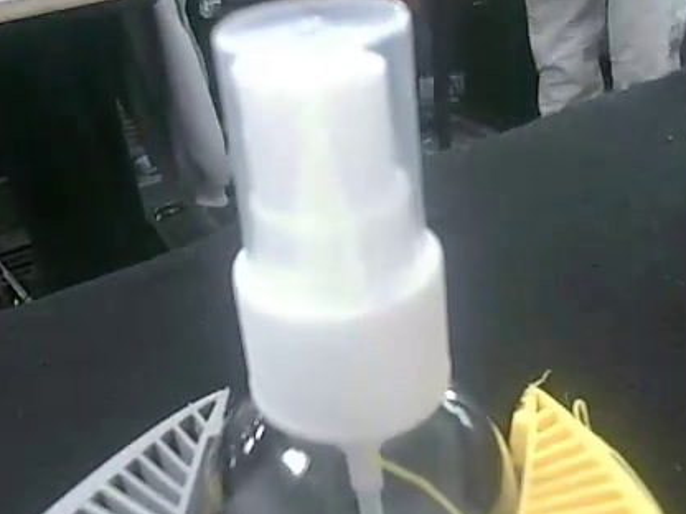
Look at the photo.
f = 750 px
[request] How far do you reckon pixel (68,249) is from pixel (475,58) (centimeters)?
[reply] About 105.6 centimeters.
[request] How far away from the viewer does pixel (607,427) sit (centimeters)?
[reply] About 20.7 centimeters.
[request] What's the distance to pixel (535,322) from the camera position (centimeters)?
[reply] About 24.8 centimeters.
[request] I need to know which is nearer the camera, pixel (40,363) or pixel (475,58).
[reply] Pixel (40,363).
[request] Which would the camera see as farther away: pixel (68,249) or pixel (83,396)?
[reply] Pixel (68,249).
[request] How far is pixel (479,303) to pixel (607,427) (centimeters)?
[reply] About 6.6 centimeters.
